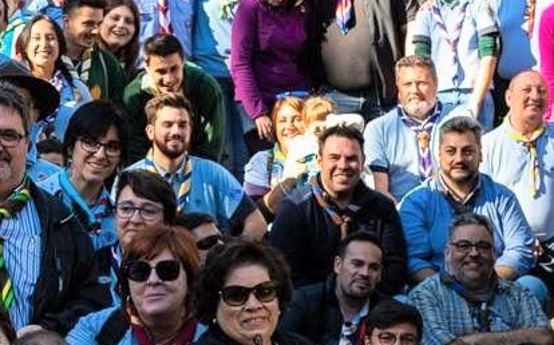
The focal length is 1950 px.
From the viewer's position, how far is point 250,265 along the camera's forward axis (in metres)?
6.39

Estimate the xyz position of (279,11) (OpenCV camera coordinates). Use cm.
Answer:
(1, -102, 1238)

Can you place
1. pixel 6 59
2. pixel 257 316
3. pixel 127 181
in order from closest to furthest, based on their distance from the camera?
pixel 257 316 < pixel 127 181 < pixel 6 59

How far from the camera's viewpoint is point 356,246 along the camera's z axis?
30.4 ft

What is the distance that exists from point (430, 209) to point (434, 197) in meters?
0.08

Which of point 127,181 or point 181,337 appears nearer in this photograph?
point 181,337

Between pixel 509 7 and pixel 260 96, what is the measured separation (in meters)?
1.75

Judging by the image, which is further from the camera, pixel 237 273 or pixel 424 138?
pixel 424 138

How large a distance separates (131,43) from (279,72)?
1307 millimetres

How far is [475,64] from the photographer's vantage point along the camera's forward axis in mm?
12610

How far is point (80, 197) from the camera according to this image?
8.87 m

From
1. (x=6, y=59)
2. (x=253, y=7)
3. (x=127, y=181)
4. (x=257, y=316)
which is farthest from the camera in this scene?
(x=253, y=7)

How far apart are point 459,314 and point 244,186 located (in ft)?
7.82

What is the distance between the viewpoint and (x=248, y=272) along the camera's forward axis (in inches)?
251

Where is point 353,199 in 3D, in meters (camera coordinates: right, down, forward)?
(0.40, 0.14, 10.12)

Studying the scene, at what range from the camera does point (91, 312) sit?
7300 mm

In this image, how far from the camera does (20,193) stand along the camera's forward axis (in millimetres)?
7192

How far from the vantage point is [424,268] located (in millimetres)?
10229

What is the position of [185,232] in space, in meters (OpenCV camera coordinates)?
(-0.33, 0.21, 7.03)

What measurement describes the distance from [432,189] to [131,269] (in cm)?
387

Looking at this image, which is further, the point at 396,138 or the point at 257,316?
the point at 396,138

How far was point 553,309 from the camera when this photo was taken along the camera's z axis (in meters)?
11.2

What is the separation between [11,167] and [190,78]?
12.7ft
